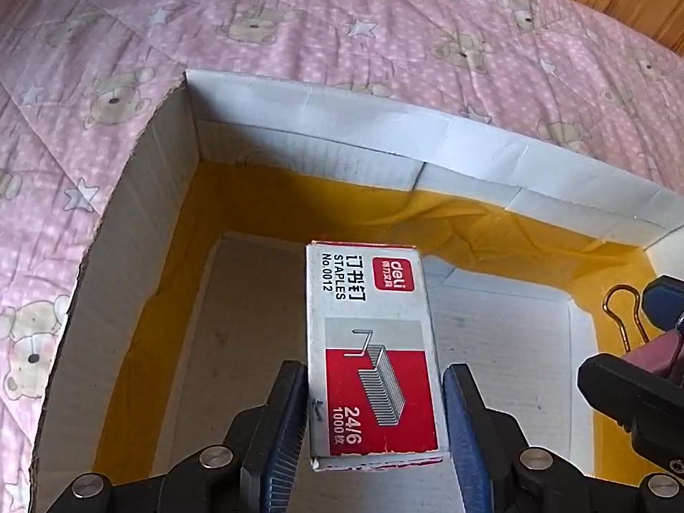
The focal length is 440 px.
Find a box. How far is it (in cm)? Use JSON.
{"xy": [371, 350], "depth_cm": 12.0}
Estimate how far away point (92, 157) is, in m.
0.241
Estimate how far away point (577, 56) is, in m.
0.385
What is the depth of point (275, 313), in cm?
22.2
